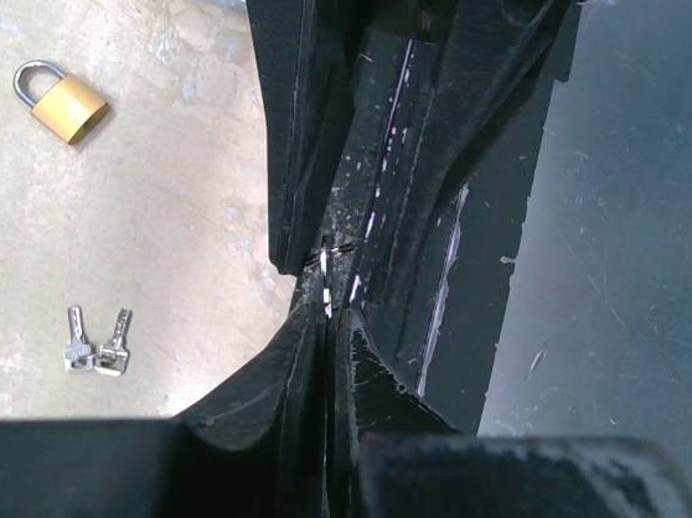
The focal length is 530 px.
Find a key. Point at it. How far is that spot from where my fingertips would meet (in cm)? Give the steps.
Where the fingertips would meet: at (330, 317), depth ≈ 14.8 cm
Key: at (112, 361), depth ≈ 33.9 cm
Ahead = object depth − fingertip depth = 33.9 − 14.8 = 19.1 cm
Right of the fingertips ≈ -15.0 cm
Down from the fingertips ≈ 6.0 cm
Total distance = √(ahead² + right² + down²) = √(19.1² + (-15.0)² + 6.0²) = 25.0 cm
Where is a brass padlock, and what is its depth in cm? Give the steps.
Location: (71, 108)
Edge pixels: (20, 67), (92, 126)
Apparent size = √((92 − 20)² + (126 − 67)²) = 93 px
True size ≈ 6.3 cm
Depth = focal length × true size / apparent size = 530 × 6.3 / 93 = 35.9 cm
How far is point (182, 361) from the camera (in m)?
0.348
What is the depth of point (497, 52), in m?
0.099
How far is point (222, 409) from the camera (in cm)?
7.7
